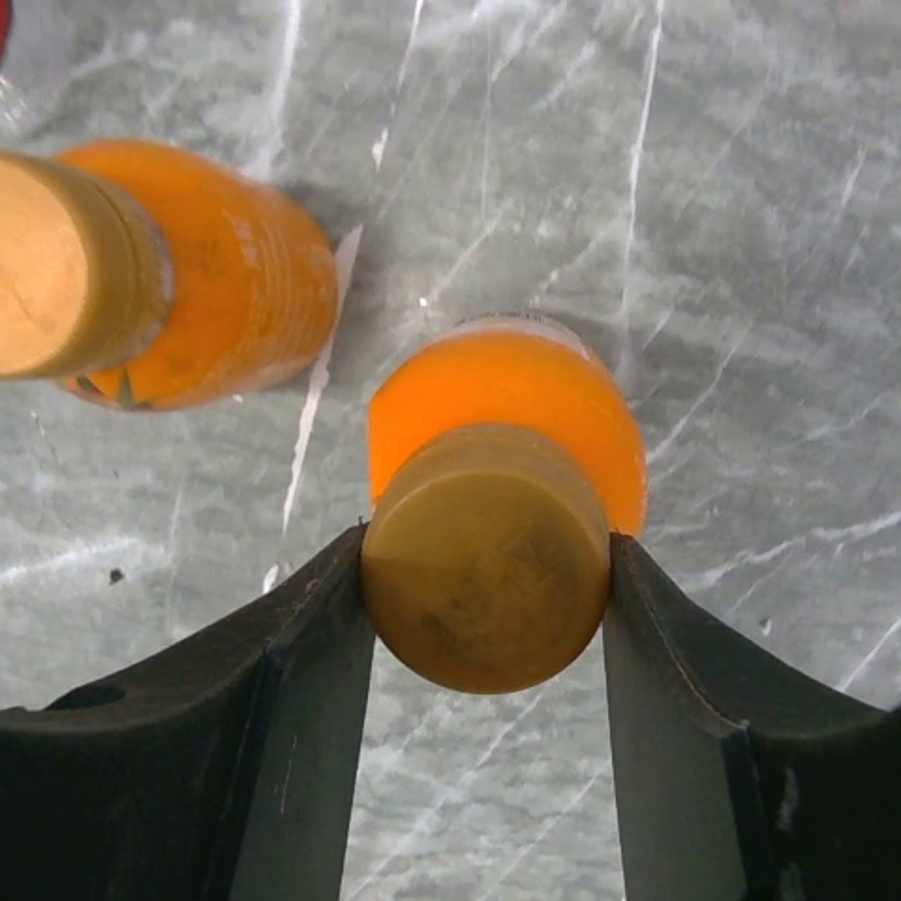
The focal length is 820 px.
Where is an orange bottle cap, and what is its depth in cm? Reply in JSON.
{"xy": [17, 254], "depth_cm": 13.7}
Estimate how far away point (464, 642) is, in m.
0.125
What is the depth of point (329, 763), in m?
0.109
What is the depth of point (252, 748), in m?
0.078
